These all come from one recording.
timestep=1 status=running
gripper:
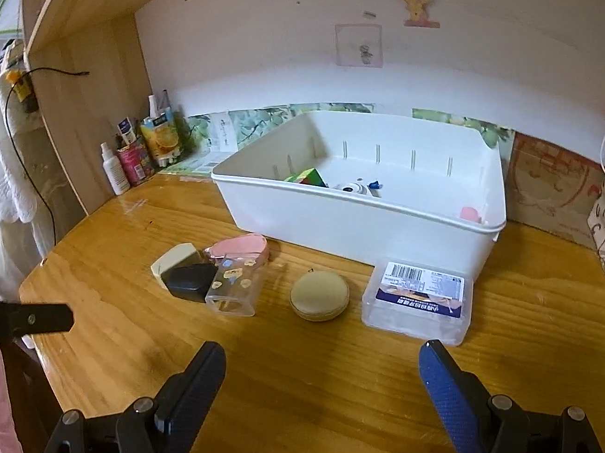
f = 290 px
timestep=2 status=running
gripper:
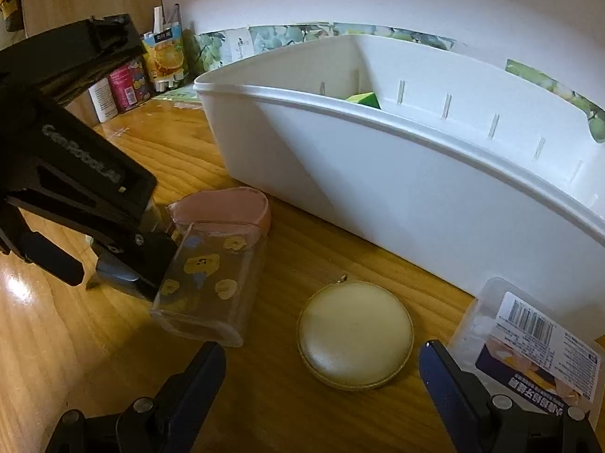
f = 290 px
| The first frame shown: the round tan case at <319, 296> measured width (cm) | 5.4 |
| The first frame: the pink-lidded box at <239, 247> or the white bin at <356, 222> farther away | pink-lidded box |
